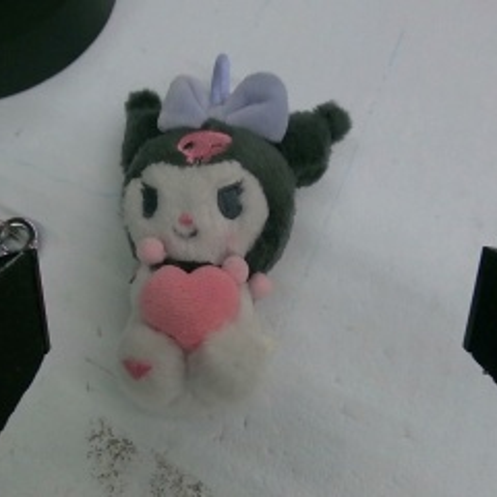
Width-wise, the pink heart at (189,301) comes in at 0.025 metres.
